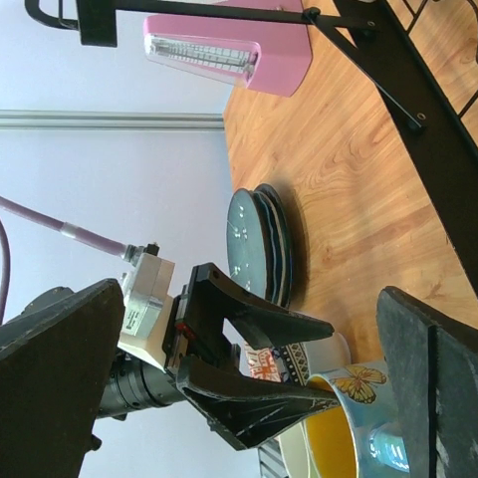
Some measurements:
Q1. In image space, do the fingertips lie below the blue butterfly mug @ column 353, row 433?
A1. no

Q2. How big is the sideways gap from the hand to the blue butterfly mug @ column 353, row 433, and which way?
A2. right by 5.8 cm

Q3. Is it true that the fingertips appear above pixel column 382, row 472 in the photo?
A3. yes

